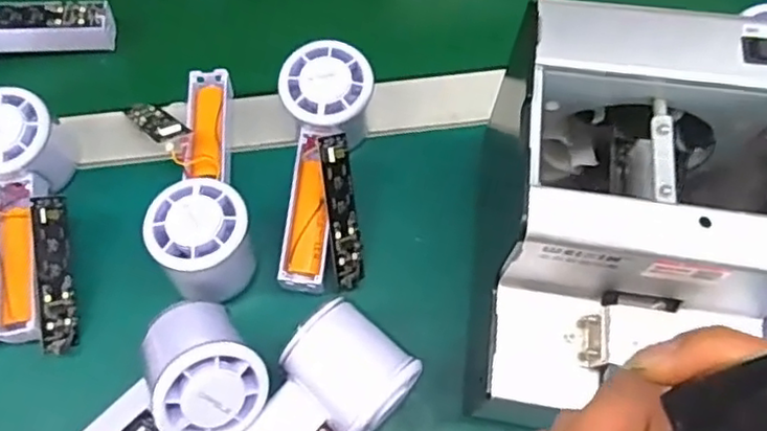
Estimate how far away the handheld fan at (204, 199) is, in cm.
42.0
